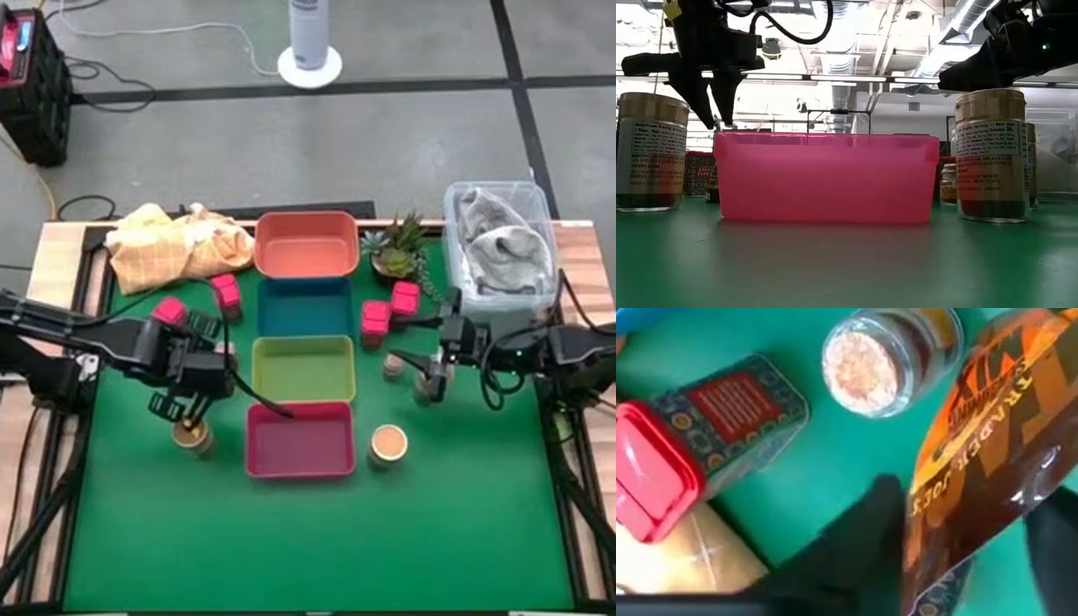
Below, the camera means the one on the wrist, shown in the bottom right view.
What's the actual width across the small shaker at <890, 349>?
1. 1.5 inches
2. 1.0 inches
1
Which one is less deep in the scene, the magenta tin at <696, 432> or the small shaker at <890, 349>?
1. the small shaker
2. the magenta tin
1
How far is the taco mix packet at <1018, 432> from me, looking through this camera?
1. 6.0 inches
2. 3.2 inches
2
